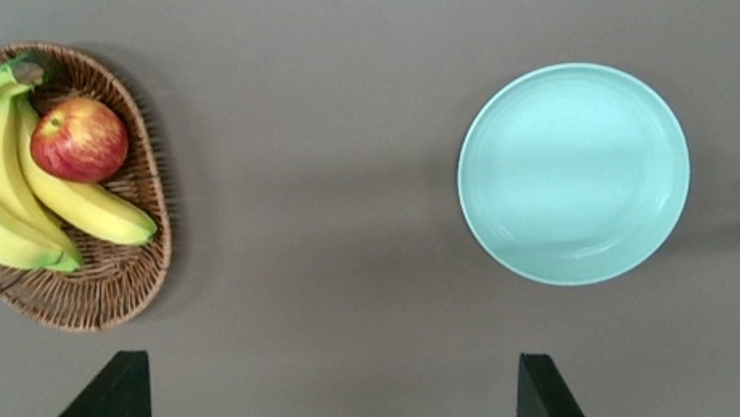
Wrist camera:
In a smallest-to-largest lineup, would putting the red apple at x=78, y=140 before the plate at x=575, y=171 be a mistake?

no

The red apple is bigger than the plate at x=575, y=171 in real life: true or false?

false

